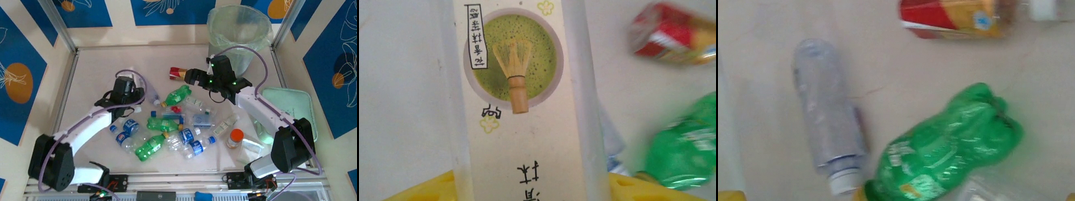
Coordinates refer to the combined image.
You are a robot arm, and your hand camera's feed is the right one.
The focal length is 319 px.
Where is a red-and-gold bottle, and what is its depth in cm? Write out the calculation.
Location: (955, 2)
Endpoints: (899, 4), (1059, 0)
Span in pixels = sqrt((1059 - 899)**2 + (4 - 0)**2) = 160 px
True span ~ 13.1 cm
Depth = focal length * true span / span in pixels = 319 * 13.1 / 160 = 26.1 cm
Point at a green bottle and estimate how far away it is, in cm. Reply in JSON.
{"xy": [946, 147], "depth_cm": 23.3}
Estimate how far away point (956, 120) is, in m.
0.235
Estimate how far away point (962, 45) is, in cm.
30.9
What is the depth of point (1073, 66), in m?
0.249
